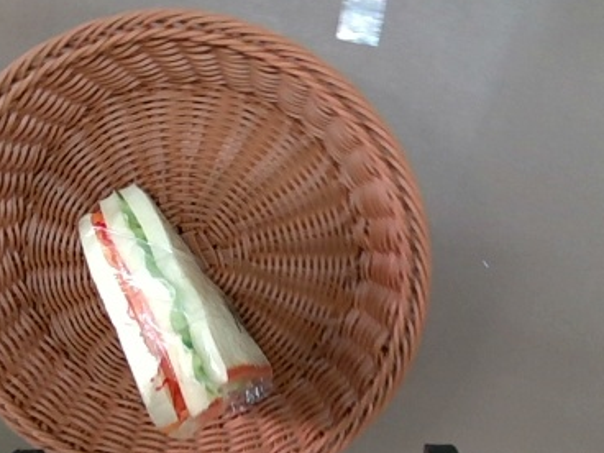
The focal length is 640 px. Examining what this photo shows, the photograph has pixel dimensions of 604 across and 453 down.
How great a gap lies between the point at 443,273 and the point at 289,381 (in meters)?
0.125

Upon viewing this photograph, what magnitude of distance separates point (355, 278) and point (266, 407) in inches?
4.13

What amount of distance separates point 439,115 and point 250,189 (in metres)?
0.128

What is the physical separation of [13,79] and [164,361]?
0.180m

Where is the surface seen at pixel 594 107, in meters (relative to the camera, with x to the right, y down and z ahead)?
(0.183, -0.074, 0.403)

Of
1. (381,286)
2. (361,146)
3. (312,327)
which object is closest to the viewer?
(361,146)

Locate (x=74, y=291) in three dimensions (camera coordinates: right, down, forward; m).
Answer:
(-0.149, 0.043, 0.411)

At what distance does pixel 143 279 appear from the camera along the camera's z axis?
346 mm

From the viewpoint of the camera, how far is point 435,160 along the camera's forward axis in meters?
0.409

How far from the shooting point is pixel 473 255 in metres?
0.421

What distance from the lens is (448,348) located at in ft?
1.420

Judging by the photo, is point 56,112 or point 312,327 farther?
point 312,327

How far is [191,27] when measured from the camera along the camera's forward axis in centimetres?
34.2

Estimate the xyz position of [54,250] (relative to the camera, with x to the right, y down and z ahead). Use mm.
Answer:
(-160, 16, 407)

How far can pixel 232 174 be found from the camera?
39.5 centimetres

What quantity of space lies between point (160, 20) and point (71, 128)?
0.103 m

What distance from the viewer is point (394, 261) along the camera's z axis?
0.376 metres

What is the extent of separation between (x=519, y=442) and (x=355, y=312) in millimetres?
155

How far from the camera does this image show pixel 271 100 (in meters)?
0.389

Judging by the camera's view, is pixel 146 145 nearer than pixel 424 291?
No

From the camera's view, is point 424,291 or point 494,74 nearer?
point 424,291

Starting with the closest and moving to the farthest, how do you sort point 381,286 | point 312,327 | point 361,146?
point 361,146 < point 381,286 < point 312,327

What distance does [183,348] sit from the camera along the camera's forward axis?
1.042ft
